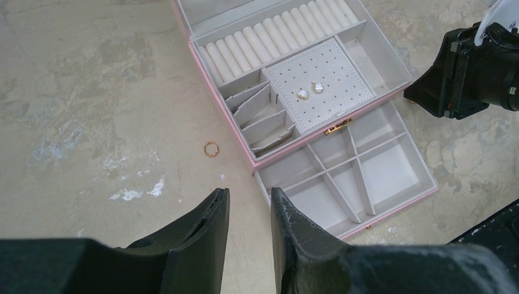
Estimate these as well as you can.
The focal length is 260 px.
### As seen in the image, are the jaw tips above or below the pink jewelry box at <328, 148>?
Below.

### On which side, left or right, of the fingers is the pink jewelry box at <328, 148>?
Right.

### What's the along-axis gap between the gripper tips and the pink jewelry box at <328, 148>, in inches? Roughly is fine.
~7 in.

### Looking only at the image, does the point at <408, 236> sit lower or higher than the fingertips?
Lower.

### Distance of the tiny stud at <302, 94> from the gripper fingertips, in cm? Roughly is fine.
~19 cm.

